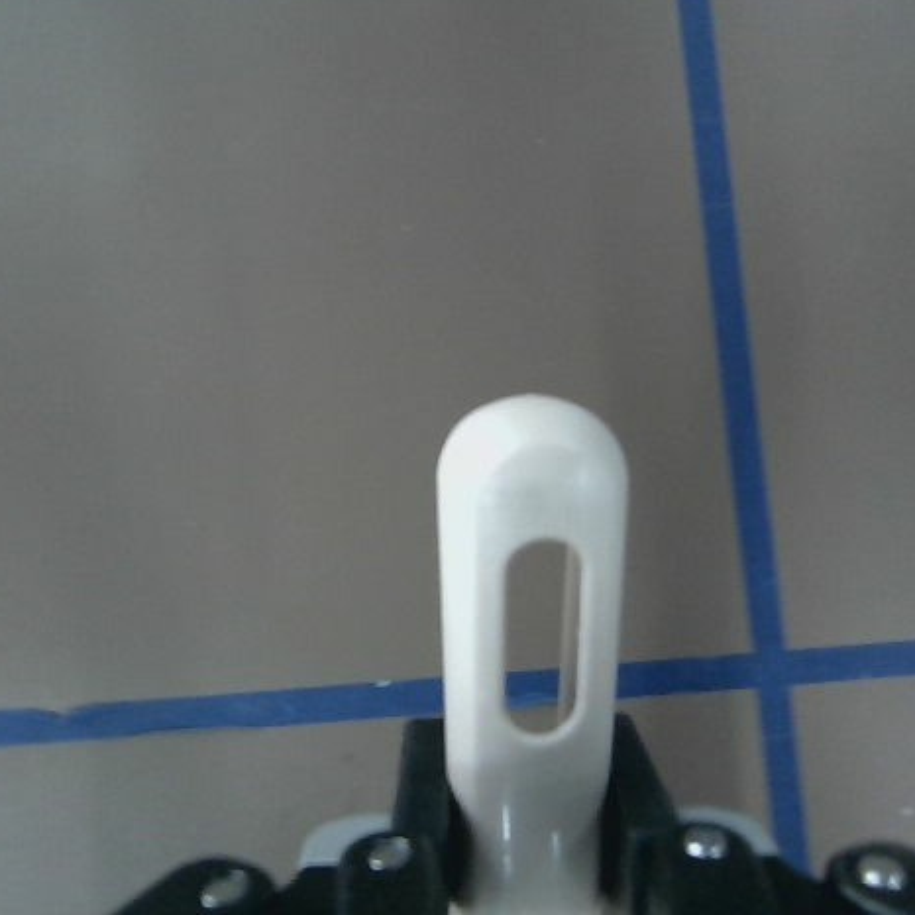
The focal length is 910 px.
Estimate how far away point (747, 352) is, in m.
0.261
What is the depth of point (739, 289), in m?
0.263
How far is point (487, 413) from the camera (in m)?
0.131
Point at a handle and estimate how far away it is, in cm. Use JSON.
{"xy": [533, 472], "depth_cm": 12.4}
